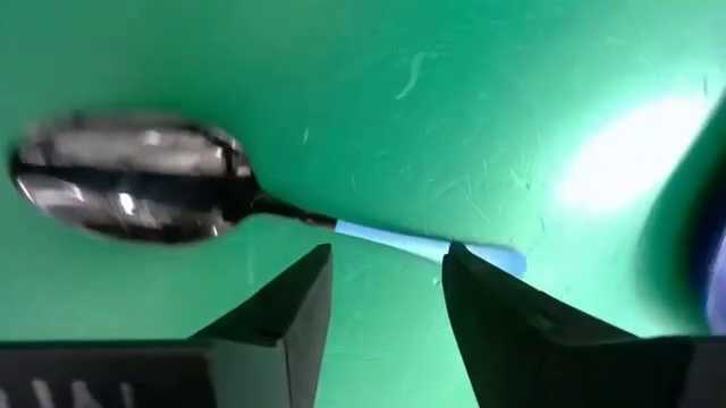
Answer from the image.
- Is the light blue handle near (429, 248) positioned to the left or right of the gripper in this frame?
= right
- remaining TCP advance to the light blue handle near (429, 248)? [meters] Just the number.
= 0.051
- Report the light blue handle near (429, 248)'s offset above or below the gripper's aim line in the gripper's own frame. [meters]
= down: 0.022
